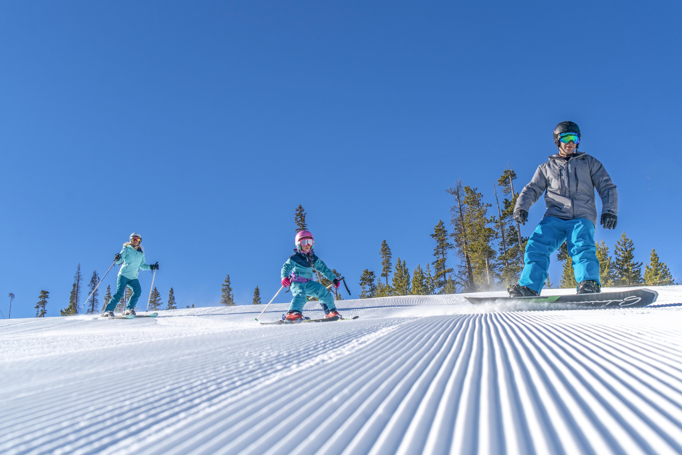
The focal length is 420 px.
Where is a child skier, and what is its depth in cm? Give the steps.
Pixel: (305, 277)
Edge pixels: (299, 232), (302, 319)
Apparent span = √((302 - 299)² + (319 - 232)²) = 87 px
Actual span ≈ 93.0 cm
Distance from the camera = focal length · actual span / apparent span = 420 · 93.0 / 87 = 449.0 cm
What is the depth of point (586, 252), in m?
3.46
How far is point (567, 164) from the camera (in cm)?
380.1
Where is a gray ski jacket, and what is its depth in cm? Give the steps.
Pixel: (570, 188)
Edge pixels: (524, 188), (615, 188)
Apparent span = 615 - 524 = 91 px
Actual span ≈ 81.6 cm
Distance from the camera = focal length · actual span / apparent span = 420 · 81.6 / 91 = 376.6 cm
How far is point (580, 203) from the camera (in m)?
3.66
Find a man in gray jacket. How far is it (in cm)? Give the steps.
Pixel: (566, 214)
Edge pixels: (536, 294), (580, 128)
Apparent span = √((580 - 536)² + (294 - 128)²) = 172 px
Actual span ≈ 151.0 cm
Distance from the camera = focal length · actual span / apparent span = 420 · 151.0 / 172 = 368.7 cm
